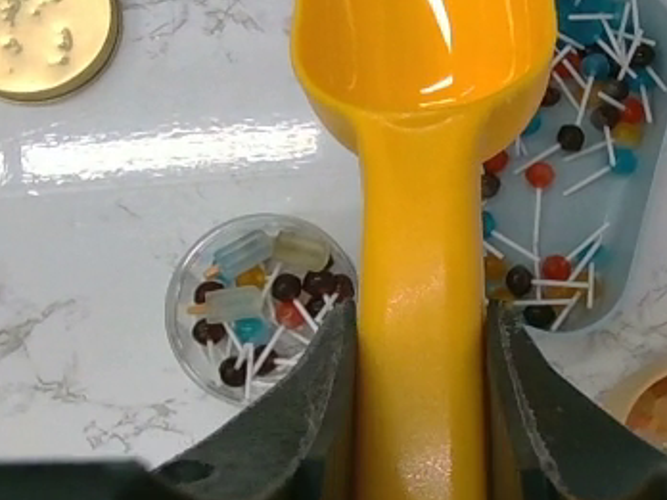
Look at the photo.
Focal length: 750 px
**Question:** For this image, determine the depth of the spot at [275, 177]. A rough figure will do.
**Answer:** 0.39 meters

**Question:** From where this photo was taken, how far away is the spot at [618, 286]? A rough figure will do.
**Answer:** 0.35 meters

**Question:** I'd like the distance from the camera to the spot at [390, 8]. A rough figure will do.
**Answer:** 0.19 meters

**Question:** Give me the direct distance from the spot at [390, 8] to the spot at [618, 286]. A rough figure will do.
**Answer:** 0.22 meters

**Question:** is the spot at [344, 250] further away than 0.82 meters from cam
**Answer:** no

**Question:** How far is the spot at [537, 79] from where the picture was taken? A rough figure will do.
**Answer:** 0.15 meters

